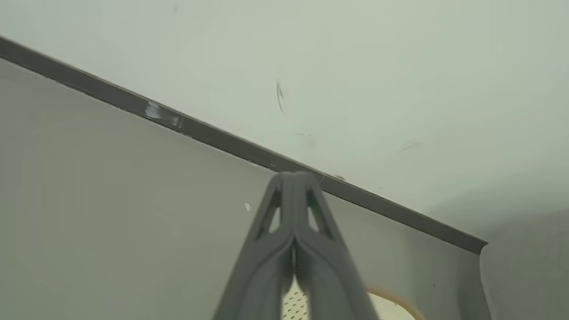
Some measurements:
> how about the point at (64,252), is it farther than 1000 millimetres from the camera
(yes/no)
No
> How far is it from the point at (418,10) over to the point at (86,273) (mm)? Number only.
564
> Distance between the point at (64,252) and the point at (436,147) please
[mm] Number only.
597
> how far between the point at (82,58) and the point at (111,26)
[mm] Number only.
98
